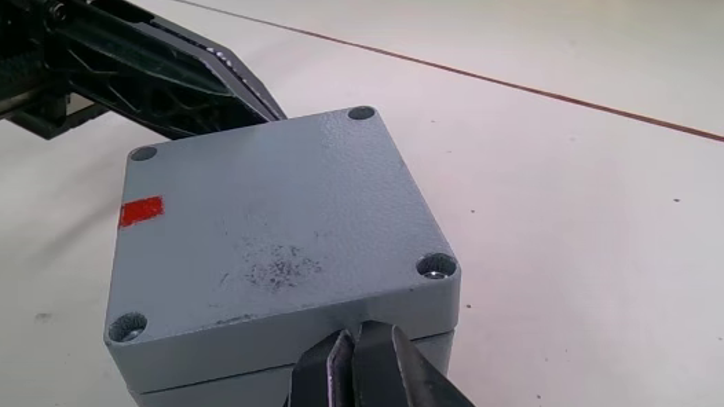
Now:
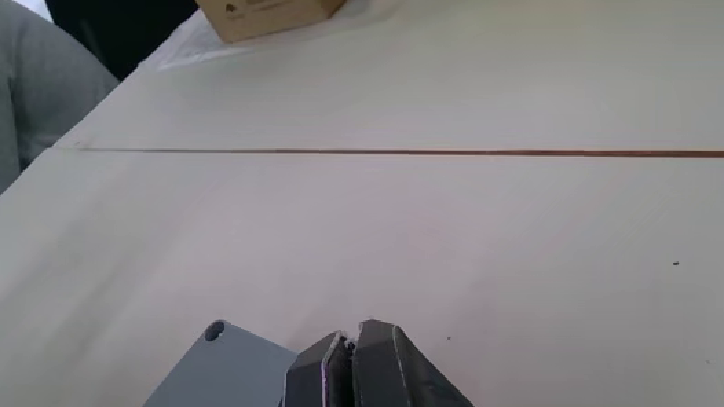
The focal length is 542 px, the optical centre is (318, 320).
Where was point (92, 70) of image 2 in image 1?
out of view
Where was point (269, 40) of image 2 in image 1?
out of view
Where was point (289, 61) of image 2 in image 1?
out of view
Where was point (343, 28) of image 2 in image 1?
out of view
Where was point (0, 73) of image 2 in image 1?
out of view
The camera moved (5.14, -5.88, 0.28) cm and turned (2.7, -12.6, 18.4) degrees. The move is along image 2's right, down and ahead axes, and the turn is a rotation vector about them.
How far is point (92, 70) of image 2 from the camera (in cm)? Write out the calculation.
Same point in image 1: out of view, so can't triangulate
Depth by eye: about 87.5 cm
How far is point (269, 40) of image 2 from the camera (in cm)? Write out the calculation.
Same point in image 1: out of view, so can't triangulate
Depth by eye: about 47.6 cm
